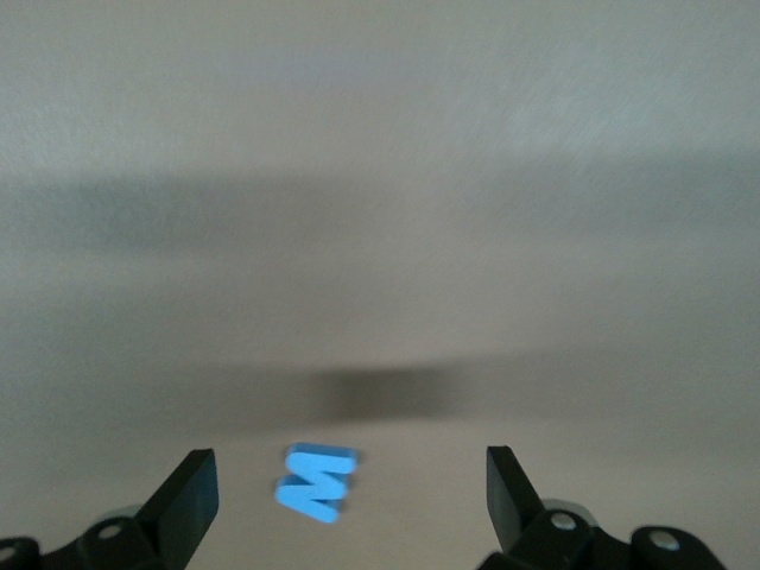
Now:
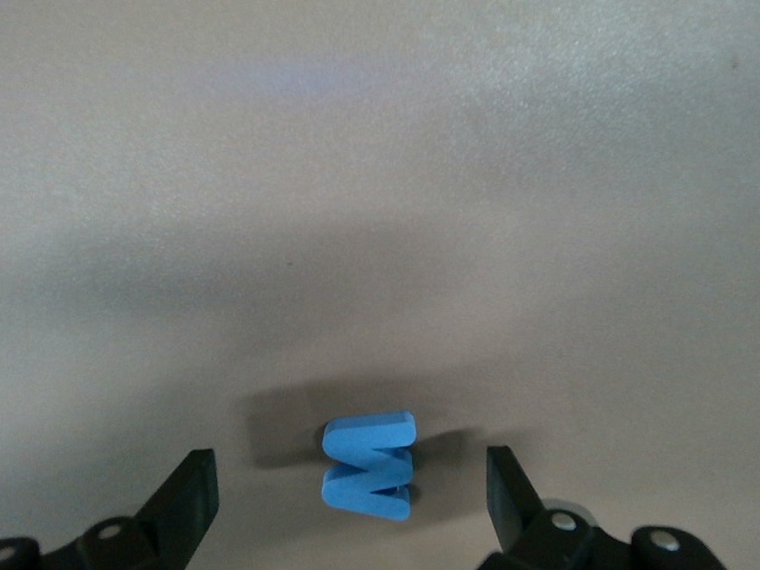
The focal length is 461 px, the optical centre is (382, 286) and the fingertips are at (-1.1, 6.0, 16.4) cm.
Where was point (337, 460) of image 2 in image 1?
[294, 473]
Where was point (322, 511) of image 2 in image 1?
[271, 504]
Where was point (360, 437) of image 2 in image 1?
[314, 461]
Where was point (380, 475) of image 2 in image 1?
[321, 489]
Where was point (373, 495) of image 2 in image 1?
[312, 502]
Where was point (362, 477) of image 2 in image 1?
[308, 488]
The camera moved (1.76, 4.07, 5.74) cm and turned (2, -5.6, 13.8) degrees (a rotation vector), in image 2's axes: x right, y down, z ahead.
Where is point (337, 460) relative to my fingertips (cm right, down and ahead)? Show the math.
In image 1: (294, 473)
Lens distortion: small
Without the rotation = (294, 473) rotated by (-2, 5.6, -13.8) degrees = (388, 500)
Parallax in x = 388 - 337 = 51 px
Pixels from centre = 388 - 382 = 6 px
Depth = (focal length * move right - pixels from centre * move ahead) / parallax = (461 * 1.76 - 6 * 5.74) / 51 = (811.36 - 34.44) / 51 = 776.92 / 51 = 15.2 cm
Right of the camera = (x - centre x) * depth / focal length = (337 - 382) * 15.2 / 461 = -1.5 cm
Down from the camera = (y - centre y) * depth / focal length = (460 - 286) * 15.2 / 461 = 5.7 cm
Offset = (right, down, depth) - fingertips = (-1.5, 5.7, 15.2) - (-1.1, 6.0, 16.4) = (-0.4, -0.3, -1.2) cm
Would closing now pinch that exact spot? yes
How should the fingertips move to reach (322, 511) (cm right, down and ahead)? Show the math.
In image 1: (271, 504)
Lens distortion: small
Without the rotation = (271, 504) rotated by (-2, 5.6, -13.8) degrees = (373, 536)
Parallax in x = 373 - 322 = 51 px
Pixels from centre = 373 - 382 = -9 px
Depth = (focal length * move right - pixels from centre * move ahead) / parallax = (461 * 1.76 - (-9) * 5.74) / 51 = (811.36 - (-51.66)) / 51 = 863.02 / 51 = 16.9 cm
Right of the camera = (x - centre x) * depth / focal length = (322 - 382) * 16.9 / 461 = -2.2 cm
Down from the camera = (y - centre y) * depth / focal length = (511 - 286) * 16.9 / 461 = 8.2 cm
Offset = (right, down, depth) - fingertips = (-2.2, 8.2, 16.9) - (-1.1, 6.0, 16.4) = (-1.1, 2.2, 0.5) cm
Would closing now pinch that exact spot? no
